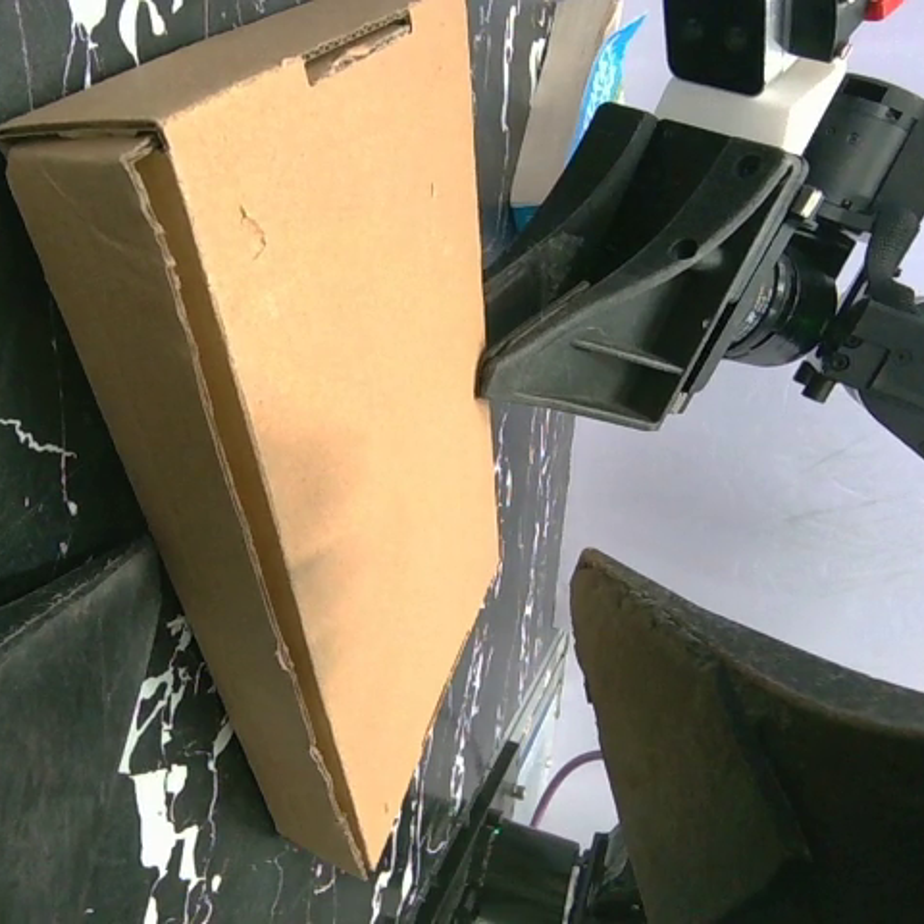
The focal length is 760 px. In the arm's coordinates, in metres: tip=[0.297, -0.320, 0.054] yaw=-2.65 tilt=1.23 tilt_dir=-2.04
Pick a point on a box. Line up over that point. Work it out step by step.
Box: at (249, 210)
Going straight down, the gripper lands at: (317, 555)
Offset right in the image ≈ -0.021 m
Offset up in the image ≈ 0.065 m
Image right, in the arm's axes = (cos(yaw), sin(yaw)) = (cos(-2.65), sin(-2.65)) = (-0.882, -0.472)
Image up, in the arm's axes = (-sin(yaw), cos(yaw)) = (0.472, -0.882)
Move = offset right * image right + offset up * image up = -0.021 * (-0.882, -0.472) + 0.065 * (0.472, -0.882) = (0.049, -0.047) m
Target = tip + move = (0.297, -0.320) + (0.049, -0.047) = (0.346, -0.367) m
Distance to move = sqrt(0.049^2 + (-0.047)^2) = 0.068 m
Already lined up (within 0.02 m)? 0.068 >= 0.02, so no
